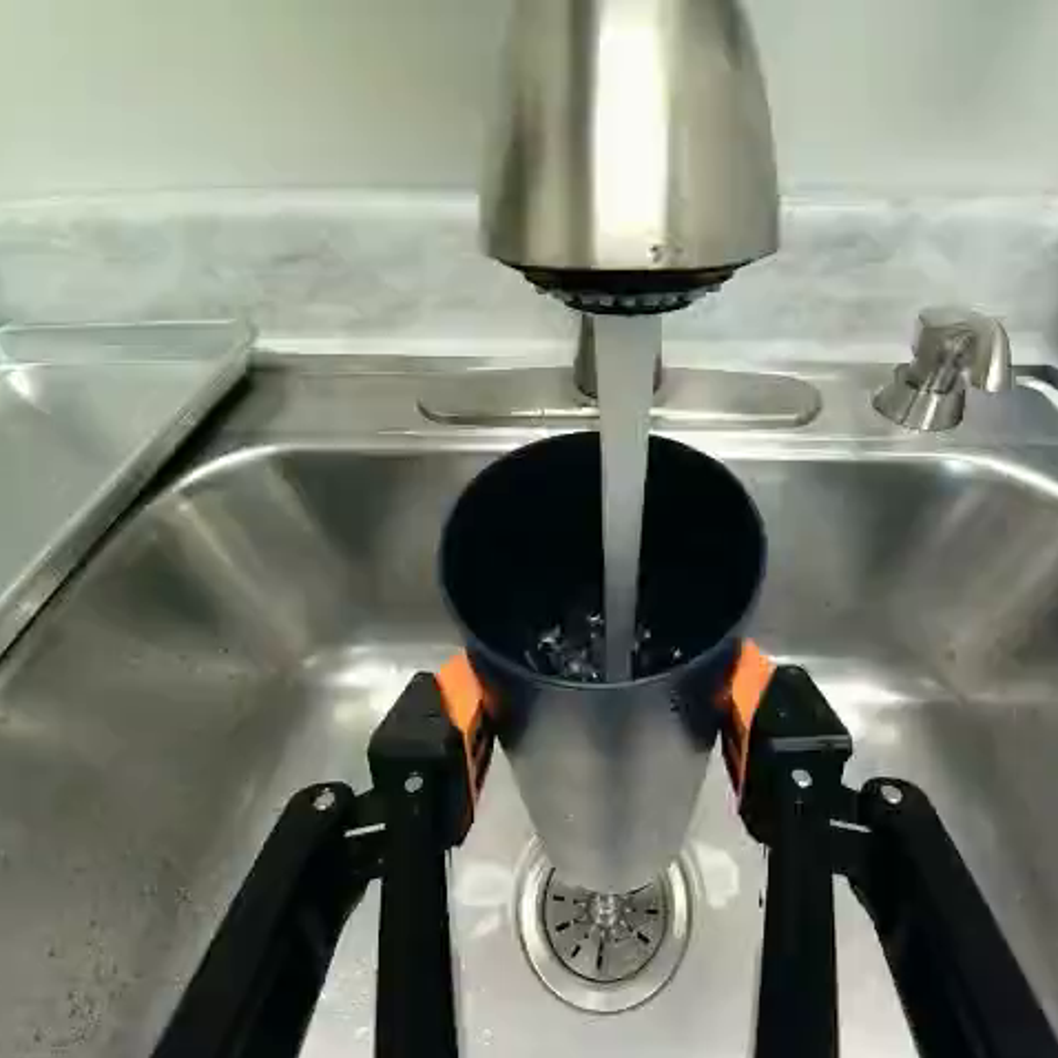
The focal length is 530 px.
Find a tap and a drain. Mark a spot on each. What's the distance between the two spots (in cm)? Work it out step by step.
Tap: pixel (963, 344), depth ~ 28.2 cm
Drain: pixel (605, 950), depth ~ 33.6 cm
Difference in the image plane ~ 41.3 cm
Depth difference = 33.6 - 28.2 = 5.4 cm
Straight-line distance = sqrt(difference in the image plane**2 + depth difference**2) = sqrt(41.3**2 + 5.4**2) = 41.7 cm
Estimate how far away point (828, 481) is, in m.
0.326
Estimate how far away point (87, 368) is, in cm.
39.2
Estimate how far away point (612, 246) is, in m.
0.075
